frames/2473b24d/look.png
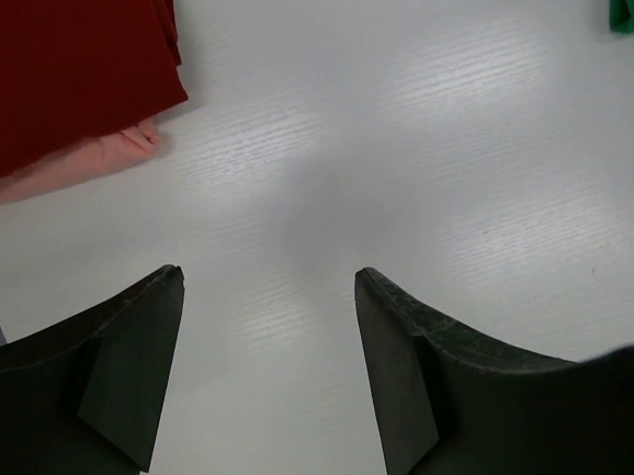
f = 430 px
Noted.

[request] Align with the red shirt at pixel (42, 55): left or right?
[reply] left
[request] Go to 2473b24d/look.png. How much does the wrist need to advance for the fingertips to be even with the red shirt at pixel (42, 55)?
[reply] about 13.8 cm
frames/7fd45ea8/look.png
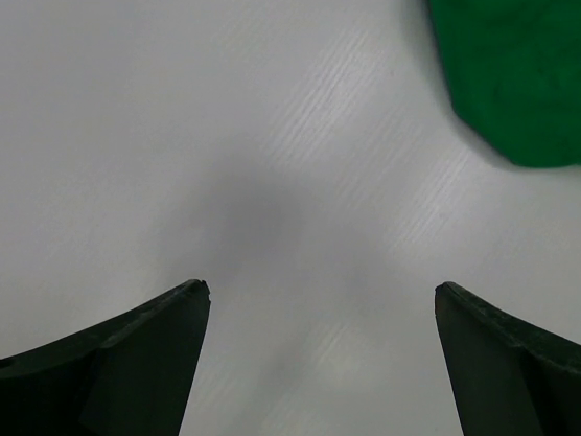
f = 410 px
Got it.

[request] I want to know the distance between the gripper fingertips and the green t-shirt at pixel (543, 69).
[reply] about 25.1 cm
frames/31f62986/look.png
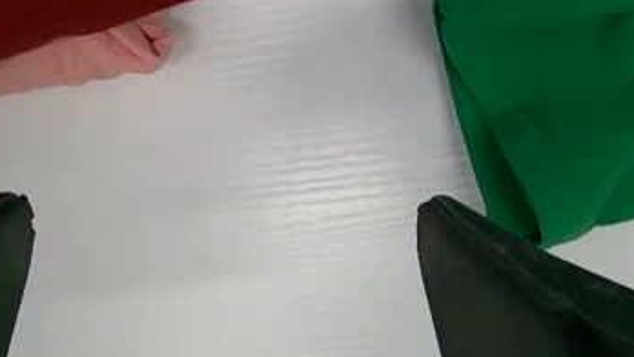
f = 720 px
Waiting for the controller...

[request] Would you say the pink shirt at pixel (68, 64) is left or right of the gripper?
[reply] left
